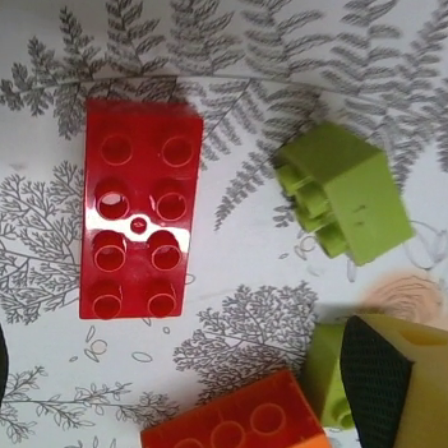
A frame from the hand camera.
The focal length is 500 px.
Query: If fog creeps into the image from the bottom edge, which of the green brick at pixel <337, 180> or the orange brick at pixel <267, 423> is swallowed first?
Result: the orange brick
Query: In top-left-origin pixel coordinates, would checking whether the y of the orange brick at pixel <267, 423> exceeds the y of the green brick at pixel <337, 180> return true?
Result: yes
